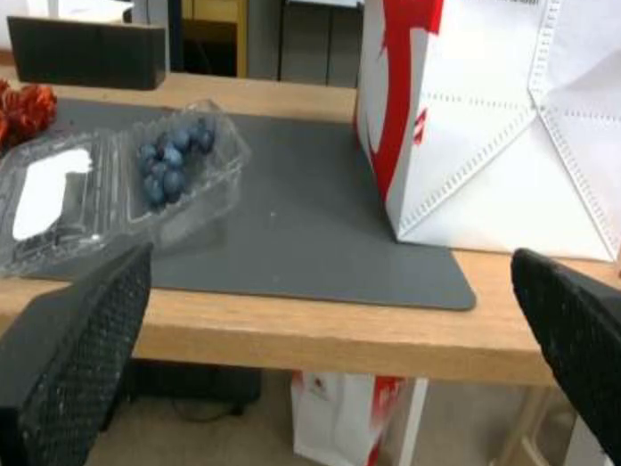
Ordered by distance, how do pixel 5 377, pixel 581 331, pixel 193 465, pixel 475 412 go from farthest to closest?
1. pixel 475 412
2. pixel 193 465
3. pixel 581 331
4. pixel 5 377

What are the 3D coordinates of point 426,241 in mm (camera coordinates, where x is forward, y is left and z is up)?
(380, -100, -5)

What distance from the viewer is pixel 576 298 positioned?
9.7 centimetres

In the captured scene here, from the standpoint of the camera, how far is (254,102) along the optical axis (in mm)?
725

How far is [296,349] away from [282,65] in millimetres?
2636

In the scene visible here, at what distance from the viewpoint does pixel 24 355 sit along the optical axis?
0.242 ft

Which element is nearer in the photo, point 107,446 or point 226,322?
point 226,322

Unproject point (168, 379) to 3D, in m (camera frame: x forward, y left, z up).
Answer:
(1.250, 0.416, -0.322)

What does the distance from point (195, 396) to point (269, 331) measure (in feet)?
3.441

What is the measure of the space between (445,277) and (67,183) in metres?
0.311

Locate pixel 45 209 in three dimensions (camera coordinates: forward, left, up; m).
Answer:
(0.320, 0.201, 0.013)

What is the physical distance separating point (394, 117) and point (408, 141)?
0.037 meters

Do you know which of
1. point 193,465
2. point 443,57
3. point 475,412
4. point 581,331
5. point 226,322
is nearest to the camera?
point 581,331

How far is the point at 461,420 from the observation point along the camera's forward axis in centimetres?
133.6

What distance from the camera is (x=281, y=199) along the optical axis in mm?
429

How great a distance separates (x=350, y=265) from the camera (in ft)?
1.131

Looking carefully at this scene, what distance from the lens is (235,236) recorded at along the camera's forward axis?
0.364m

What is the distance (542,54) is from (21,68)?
75.6cm

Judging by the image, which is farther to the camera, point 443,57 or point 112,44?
point 112,44

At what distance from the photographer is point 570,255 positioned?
1.282 feet

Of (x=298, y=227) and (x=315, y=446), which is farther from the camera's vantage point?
(x=315, y=446)

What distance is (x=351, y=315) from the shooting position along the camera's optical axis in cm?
29.7

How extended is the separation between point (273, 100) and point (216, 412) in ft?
2.588
